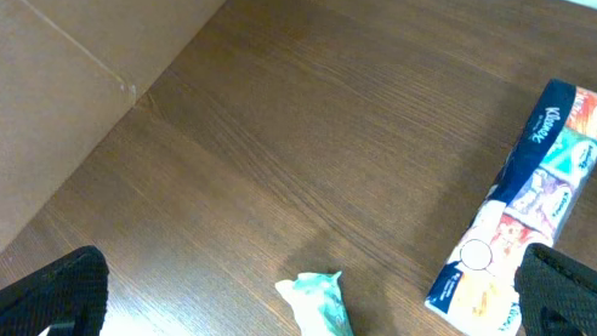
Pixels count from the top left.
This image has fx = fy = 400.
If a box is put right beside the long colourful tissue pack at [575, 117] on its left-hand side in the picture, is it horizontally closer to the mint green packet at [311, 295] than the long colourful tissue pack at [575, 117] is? yes
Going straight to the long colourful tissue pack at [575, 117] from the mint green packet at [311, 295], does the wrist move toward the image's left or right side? right
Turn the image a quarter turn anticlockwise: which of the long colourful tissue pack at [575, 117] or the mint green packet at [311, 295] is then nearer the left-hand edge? the long colourful tissue pack
